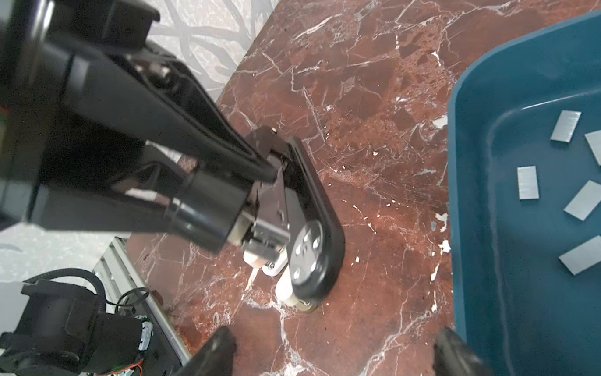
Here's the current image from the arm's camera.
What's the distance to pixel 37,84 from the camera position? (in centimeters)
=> 10.6
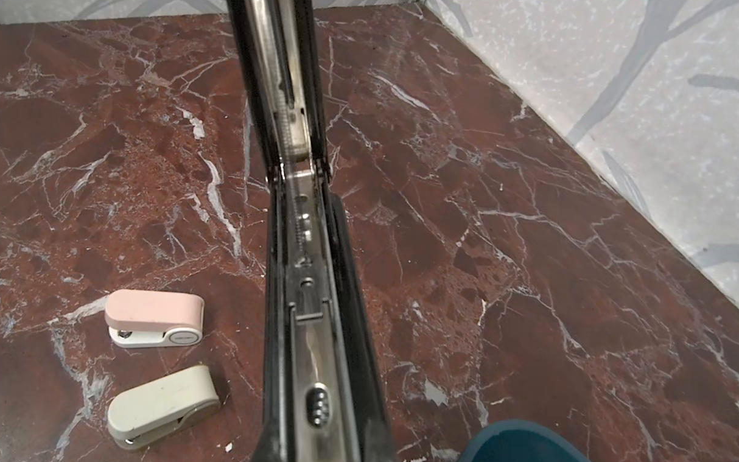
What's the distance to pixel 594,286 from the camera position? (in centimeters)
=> 45.6
